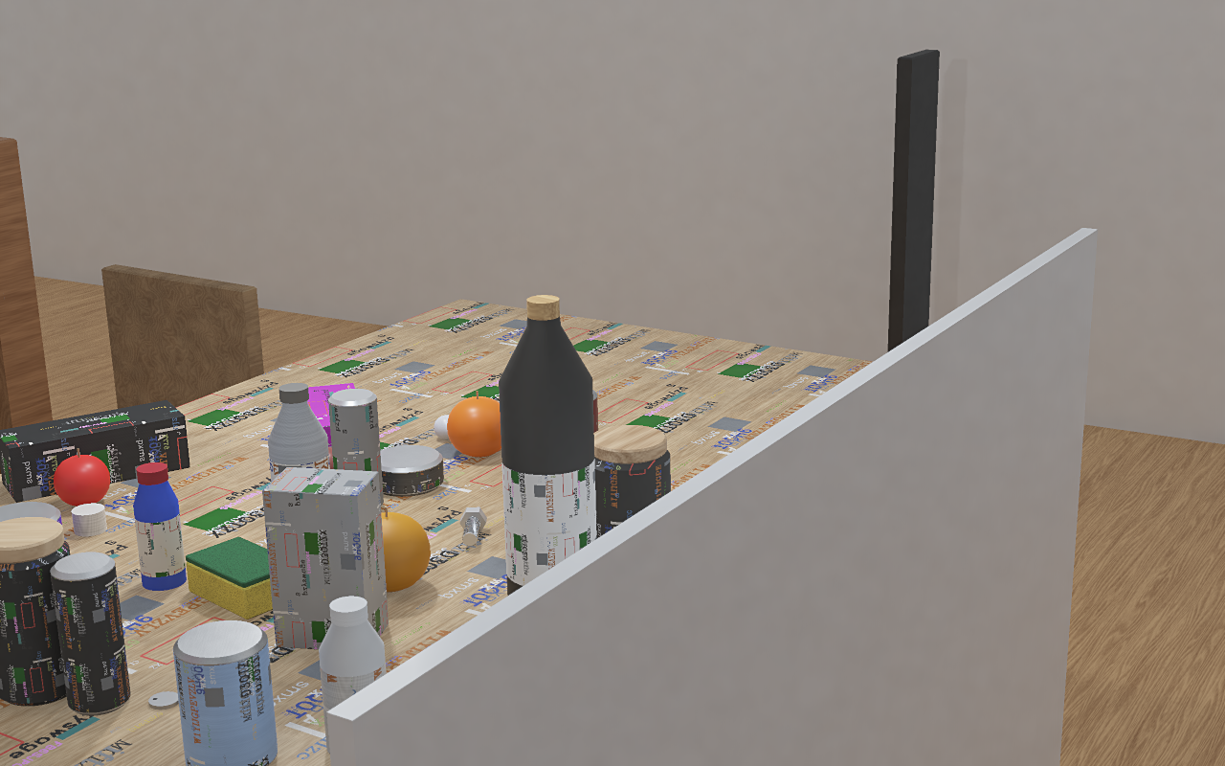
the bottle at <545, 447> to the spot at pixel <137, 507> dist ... 0.44 meters
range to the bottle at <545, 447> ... 1.54 meters
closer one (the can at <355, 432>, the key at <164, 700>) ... The key
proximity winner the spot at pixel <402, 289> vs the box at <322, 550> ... The box at <322, 550>
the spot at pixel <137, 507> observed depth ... 1.67 meters
